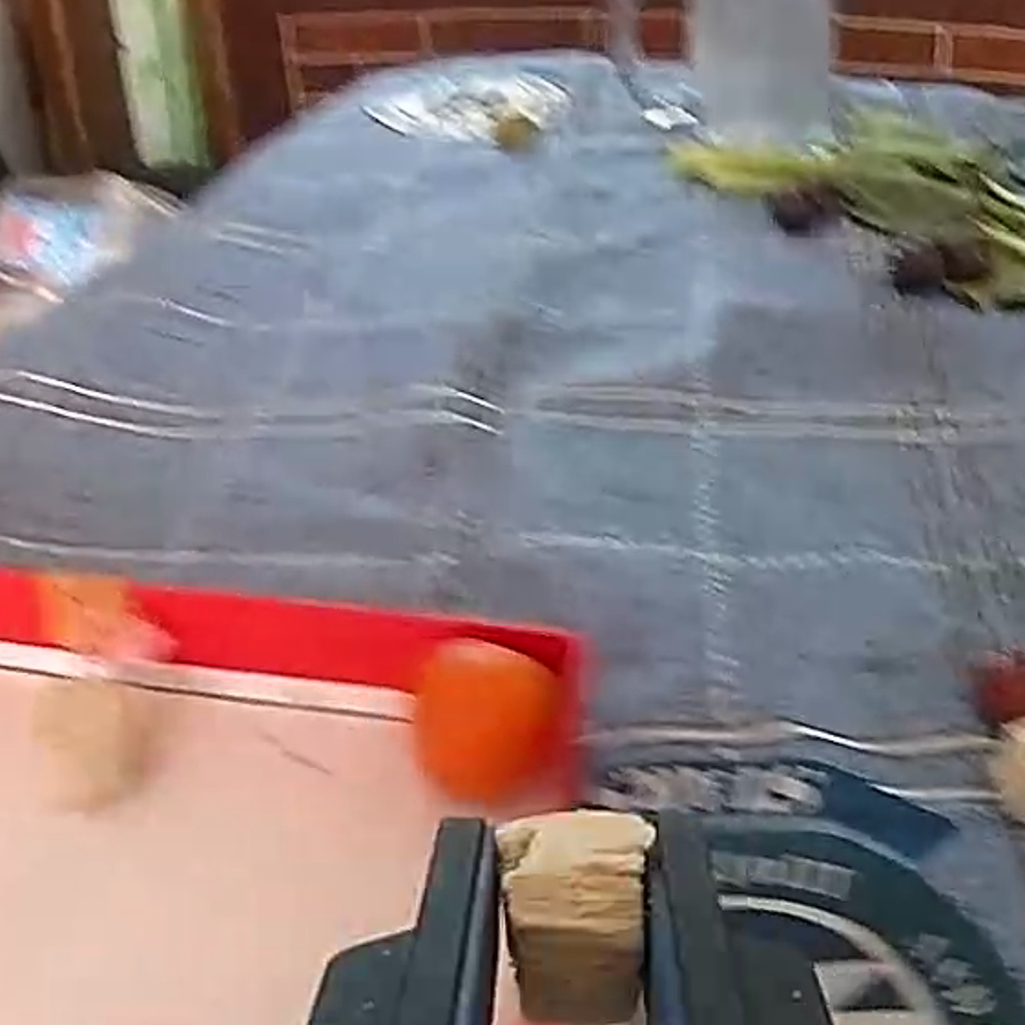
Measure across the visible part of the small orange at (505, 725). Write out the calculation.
Real size ≈ 2.9 cm
Edge pixels: (415, 710), (555, 734)
Apparent size = √((555 - 415)² + (734 - 710)²) = 142 px
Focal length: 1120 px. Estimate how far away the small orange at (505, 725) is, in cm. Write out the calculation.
Depth = focal length · real size / apparent size = 1120 · 2.9 / 142 = 22.9 cm
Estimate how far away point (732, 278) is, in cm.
45.7
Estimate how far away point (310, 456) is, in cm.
35.8
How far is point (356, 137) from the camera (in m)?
0.621
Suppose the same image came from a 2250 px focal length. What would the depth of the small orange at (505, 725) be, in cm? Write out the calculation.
Depth = focal length · real size / apparent size = 2250 · 2.9 / 142 = 46.0 cm
